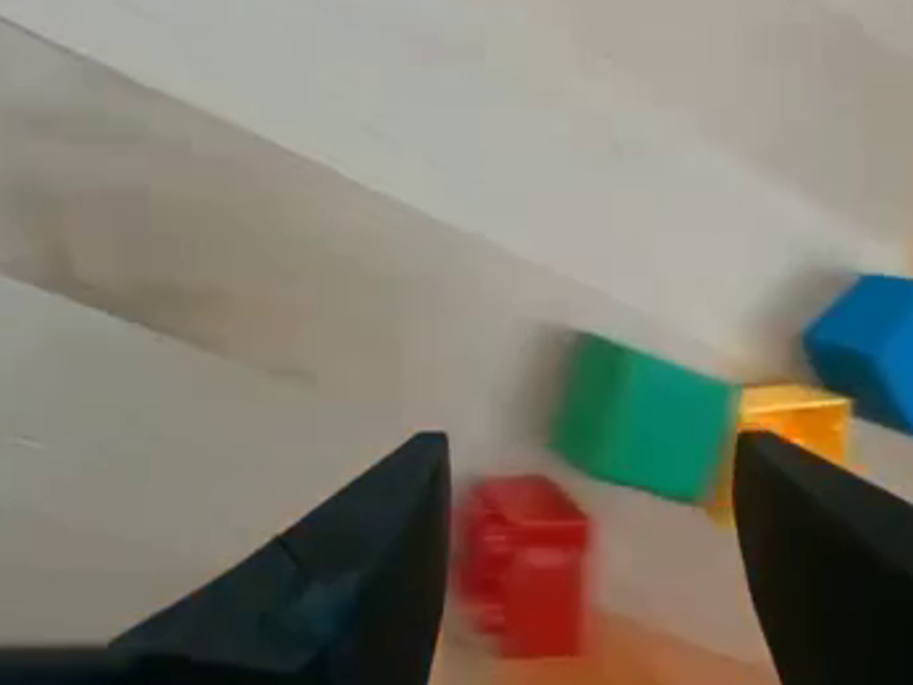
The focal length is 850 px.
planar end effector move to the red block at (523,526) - 1.2 centimeters left / 5.3 centimeters down
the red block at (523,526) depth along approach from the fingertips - 6.8 centimeters
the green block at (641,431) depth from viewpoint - 19.5 centimeters
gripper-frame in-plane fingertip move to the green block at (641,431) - 1.5 centimeters right / 3.4 centimeters down
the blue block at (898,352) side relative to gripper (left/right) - right
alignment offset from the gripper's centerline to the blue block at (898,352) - 8.2 centimeters right / 2.4 centimeters down
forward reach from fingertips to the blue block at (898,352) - 10.2 centimeters
